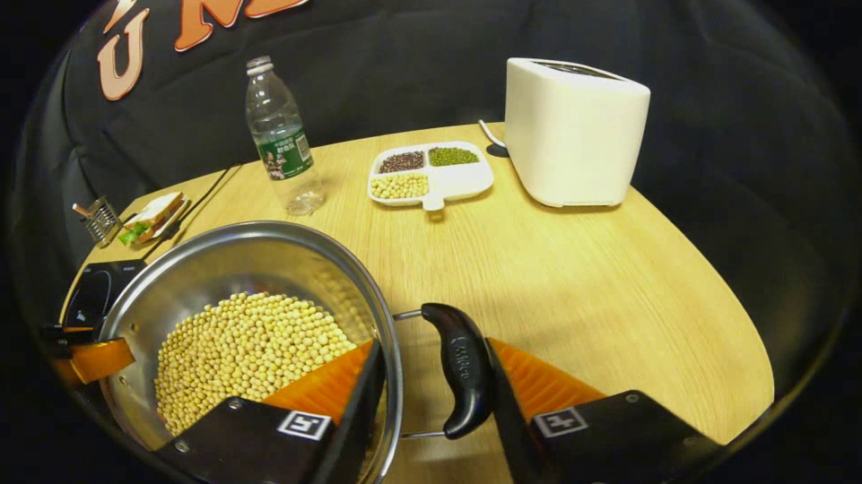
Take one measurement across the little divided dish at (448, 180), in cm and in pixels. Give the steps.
True size ≈ 15.6 cm
Edges: (367, 183), (490, 170)
Size in the image = √((490 − 367)² + (183 − 170)²) = 124 px
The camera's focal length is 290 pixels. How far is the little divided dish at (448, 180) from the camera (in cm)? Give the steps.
Depth = focal length × true size / size in the image = 290 × 15.6 / 124 = 36.5 cm
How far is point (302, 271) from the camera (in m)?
0.20
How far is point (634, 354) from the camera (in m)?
0.15
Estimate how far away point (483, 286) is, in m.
0.23
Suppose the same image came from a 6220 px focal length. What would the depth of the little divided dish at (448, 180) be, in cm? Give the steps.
Depth = focal length × true size / size in the image = 6220 × 15.6 / 124 = 782.5 cm
